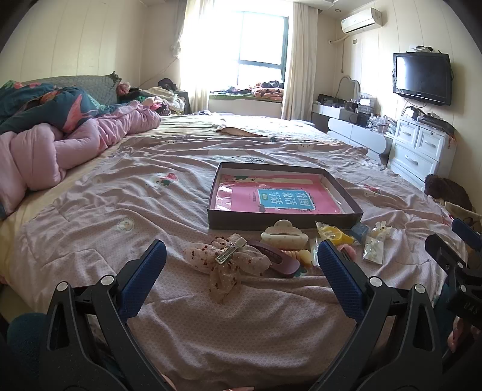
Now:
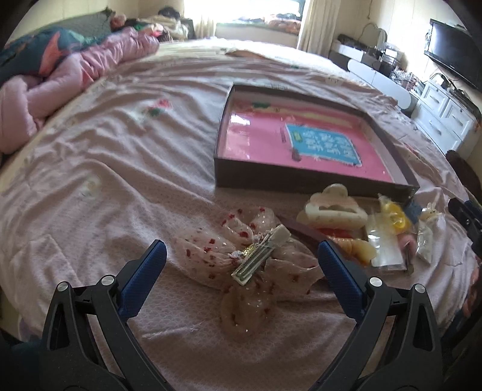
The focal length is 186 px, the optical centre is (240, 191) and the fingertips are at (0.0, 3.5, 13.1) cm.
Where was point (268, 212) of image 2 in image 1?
[237, 234]
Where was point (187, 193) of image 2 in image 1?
[191, 229]
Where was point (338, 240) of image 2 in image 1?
[285, 251]
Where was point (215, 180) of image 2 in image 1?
[209, 225]
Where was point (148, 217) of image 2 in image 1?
[169, 241]
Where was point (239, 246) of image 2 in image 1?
[220, 248]
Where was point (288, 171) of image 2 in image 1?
[255, 215]
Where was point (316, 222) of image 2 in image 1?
[269, 242]
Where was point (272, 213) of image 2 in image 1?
[239, 235]
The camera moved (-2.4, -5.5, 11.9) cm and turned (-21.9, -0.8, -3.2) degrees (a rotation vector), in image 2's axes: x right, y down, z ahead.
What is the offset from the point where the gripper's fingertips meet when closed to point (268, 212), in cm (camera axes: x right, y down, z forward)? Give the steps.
Match in image 1: (237, 234)
Lens distortion: small
With the camera's turn undone = (237, 234) rotated by (21.9, 0.8, 3.2) degrees = (239, 162)
Parallax in y = 162 - 212 = -50 px
Pixels from centre = 162 - 191 = -29 px
Depth = (focal length × move down - pixels from centre × move ahead) / parallax = (186 × (-5.5) - (-29) × 11.9) / (-50) = (-1023 - (-345.1)) / (-50) = -677.9 / (-50) = 13.6 cm
Right of the camera = (x - centre x) × depth / focal length = (268 - 240) × 13.6 / 186 = 2.0 cm
Down from the camera = (y - centre y) × depth / focal length = (212 - 191) × 13.6 / 186 = 1.5 cm
Offset = (right, down, depth) - fingertips = (2.0, 1.5, 13.6) - (0.0, 3.5, 13.1) = (2.0, -2.0, 0.5) cm
Between the fingers? maybe
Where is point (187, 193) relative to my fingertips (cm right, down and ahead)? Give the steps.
Match in image 1: (191, 229)
Lens distortion: too large to triangulate
Estimated depth ≈ 16.7 cm
Right of the camera = (x - centre x) × depth / focal length = (187 - 240) × 16.7 / 186 = -4.8 cm
Down from the camera = (y - centre y) × depth / focal length = (193 - 191) × 16.7 / 186 = 0.2 cm
Offset = (right, down, depth) - fingertips = (-4.8, 0.2, 16.7) - (0.0, 3.5, 13.1) = (-4.8, -3.3, 3.6) cm
Between the fingers? no
